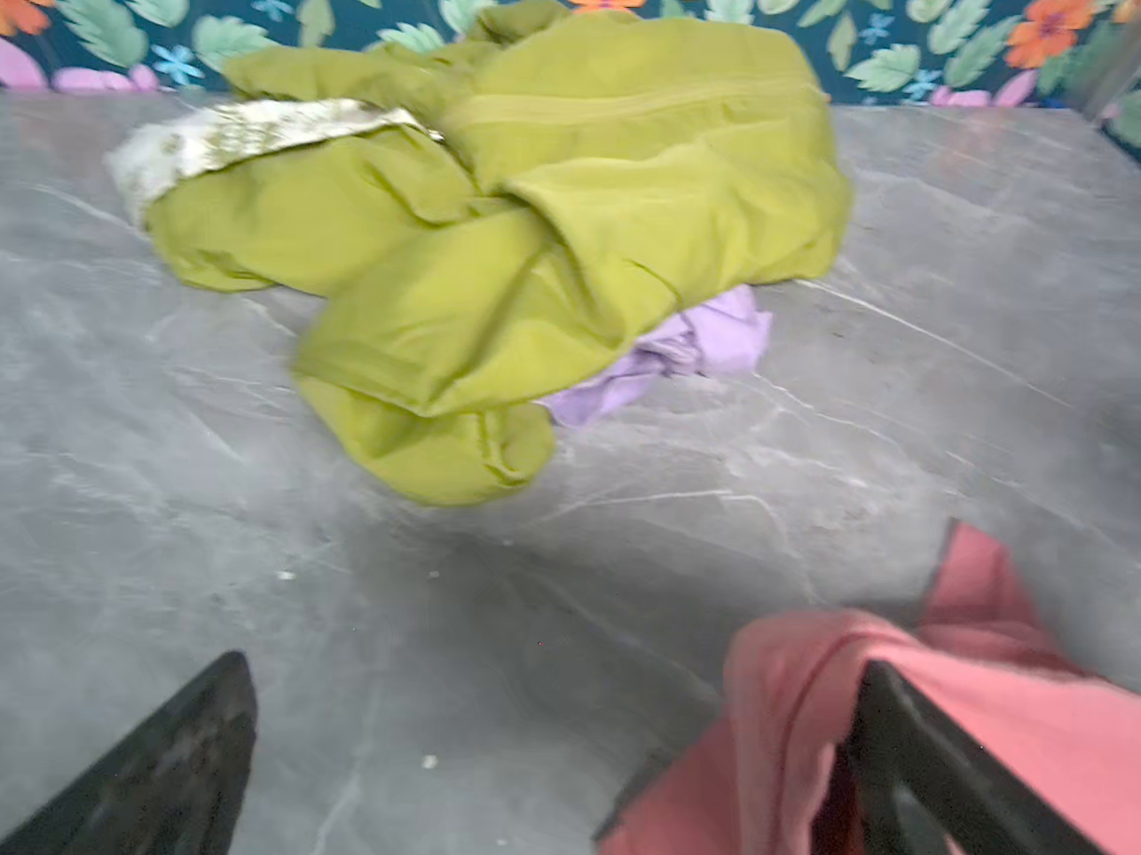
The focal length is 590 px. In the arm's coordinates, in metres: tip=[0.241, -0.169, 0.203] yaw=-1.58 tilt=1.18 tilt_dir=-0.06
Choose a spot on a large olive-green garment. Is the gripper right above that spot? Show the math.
Large olive-green garment: at (567, 197)
Where the gripper would land: (487, 820)
Error right in the picture ~ 0.018 m
Error up in the picture ~ 0.217 m
Picture right, in the arm's axes = (cos(yaw), sin(yaw)) = (cos(-1.58), sin(-1.58)) = (-0.009, -1.000)
Picture up, in the arm's axes = (-sin(yaw), cos(yaw)) = (1.000, -0.009)
Move = error right * picture right + error up * picture up = 0.018 * (-0.009, -1.000) + 0.217 * (1.000, -0.009) = (0.217, -0.020) m
Target = tip + move = (0.241, -0.169) + (0.217, -0.020) = (0.458, -0.189) m
Distance to move = sqrt(0.217**2 + (-0.020)**2) = 0.218 m
Lined up (within 0.02 m)? 0.218 >= 0.02, so no
